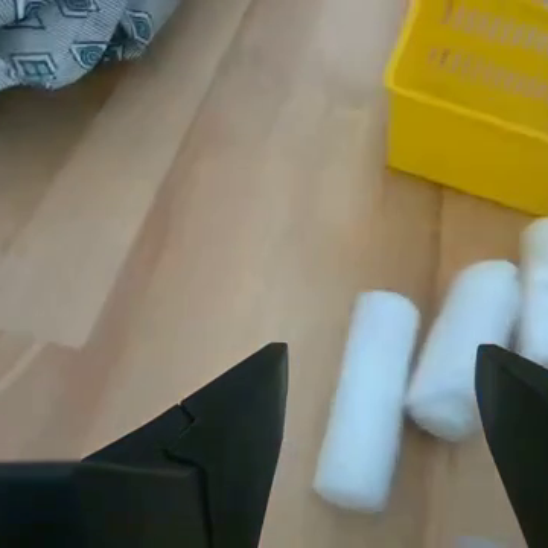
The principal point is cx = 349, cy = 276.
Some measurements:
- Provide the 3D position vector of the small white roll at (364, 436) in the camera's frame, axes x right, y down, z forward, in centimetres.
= (0.7, 5.5, 17.2)
